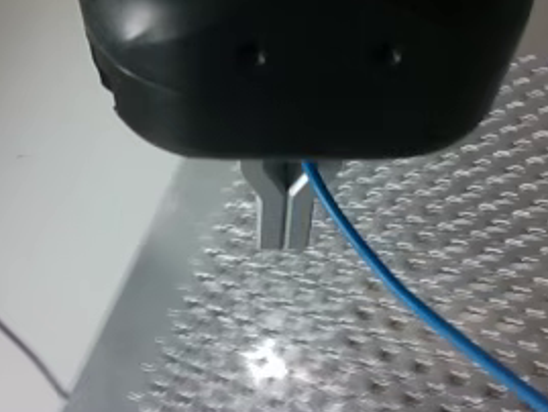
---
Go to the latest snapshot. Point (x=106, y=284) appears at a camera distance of 45.0 cm.
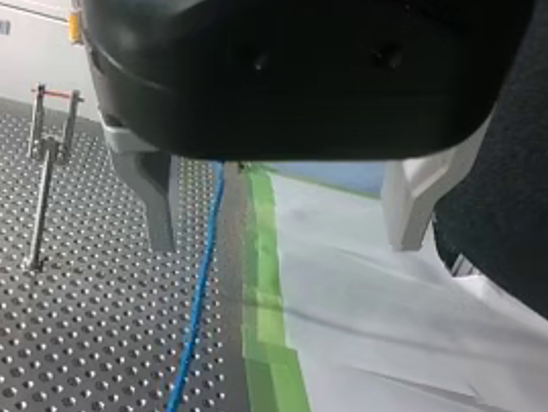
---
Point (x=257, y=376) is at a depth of 50.7 cm.
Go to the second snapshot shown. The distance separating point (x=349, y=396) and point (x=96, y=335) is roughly 21.7 cm.
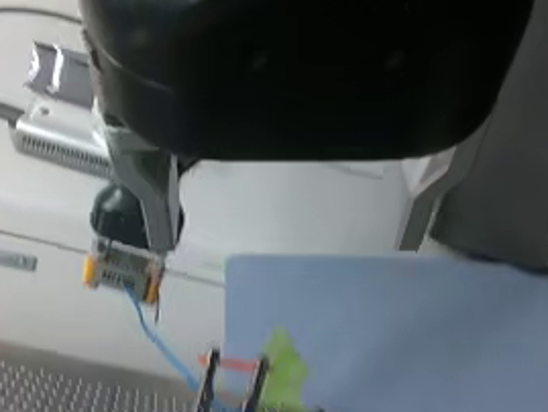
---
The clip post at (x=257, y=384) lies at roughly 31.7 cm from the camera.
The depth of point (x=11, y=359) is 63.7 cm.
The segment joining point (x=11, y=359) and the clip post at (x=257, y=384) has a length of 42.3 cm.
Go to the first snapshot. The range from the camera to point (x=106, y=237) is 47.1 cm.
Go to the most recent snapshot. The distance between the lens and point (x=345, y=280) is 117.6 cm.
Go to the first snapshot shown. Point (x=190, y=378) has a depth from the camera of 39.8 cm.
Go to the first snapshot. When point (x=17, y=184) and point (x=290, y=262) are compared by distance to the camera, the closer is point (x=290, y=262).
